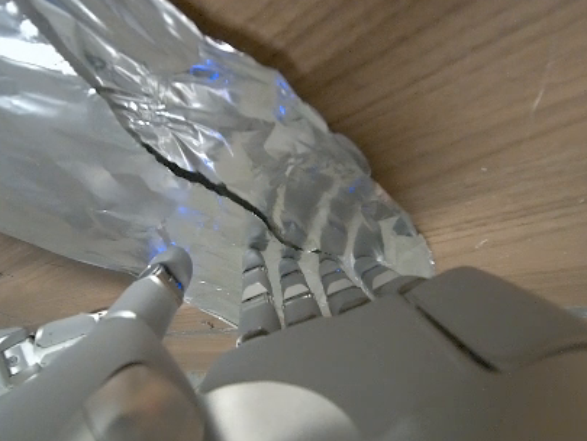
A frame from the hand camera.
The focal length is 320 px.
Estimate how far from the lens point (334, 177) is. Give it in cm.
13.6
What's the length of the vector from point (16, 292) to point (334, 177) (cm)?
46.1
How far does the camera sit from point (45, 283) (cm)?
33.4
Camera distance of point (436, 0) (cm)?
9.3
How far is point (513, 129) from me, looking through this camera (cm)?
12.2
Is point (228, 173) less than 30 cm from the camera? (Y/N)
Y
